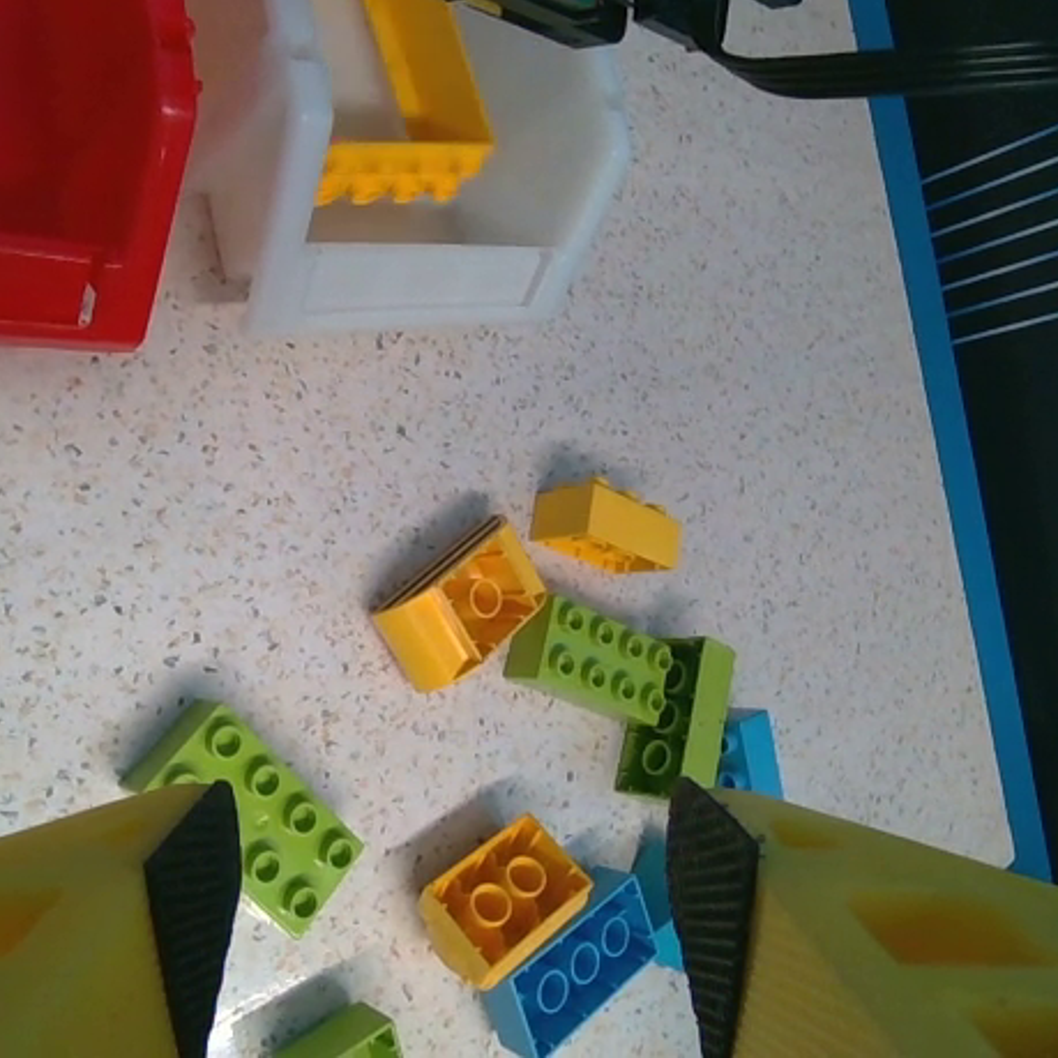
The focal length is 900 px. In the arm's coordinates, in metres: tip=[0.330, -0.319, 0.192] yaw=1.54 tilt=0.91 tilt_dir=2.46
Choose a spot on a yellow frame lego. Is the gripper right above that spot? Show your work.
Yellow frame lego: pixel (397, 88)
Going straight down, the gripper lands at: (37, 741)
Gap right in the image ≈ 0.096 m
Gap up in the image ≈ 0.224 m
Image right, in the arm's axes = (cos(yaw), sin(yaw)) = (cos(1.54), sin(1.54)) = (0.031, 1.000)
Image up, in the arm's axes = (-sin(yaw), cos(yaw)) = (-1.000, 0.031)
Move = gap right × image right + gap up × image up = 0.096 × (0.031, 1.000) + 0.224 × (-1.000, 0.031) = (-0.221, 0.103) m
Target = tip + move = (0.330, -0.319) + (-0.221, 0.103) = (0.109, -0.216) m
Length of the move = √((-0.221)² + 0.103²) = 0.244 m
Lined up (within 0.02 m)? 0.244 ≥ 0.02, so no
